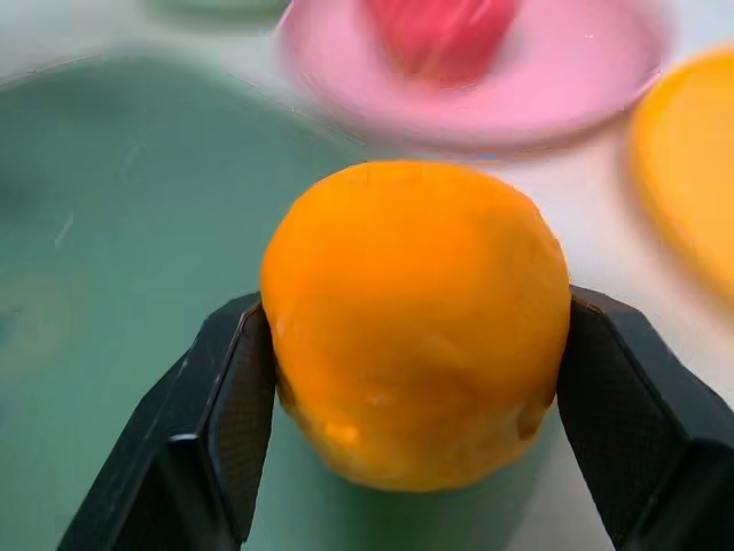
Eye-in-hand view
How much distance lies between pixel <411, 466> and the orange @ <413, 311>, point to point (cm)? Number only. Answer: 2.5
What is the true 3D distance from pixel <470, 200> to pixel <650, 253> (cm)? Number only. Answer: 12.3
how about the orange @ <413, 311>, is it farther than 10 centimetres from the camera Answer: no
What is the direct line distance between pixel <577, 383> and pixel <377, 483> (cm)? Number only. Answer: 3.9
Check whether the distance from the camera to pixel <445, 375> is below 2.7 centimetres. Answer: no
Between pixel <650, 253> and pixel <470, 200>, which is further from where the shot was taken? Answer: pixel <650, 253>
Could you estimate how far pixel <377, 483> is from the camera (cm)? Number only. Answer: 7.8
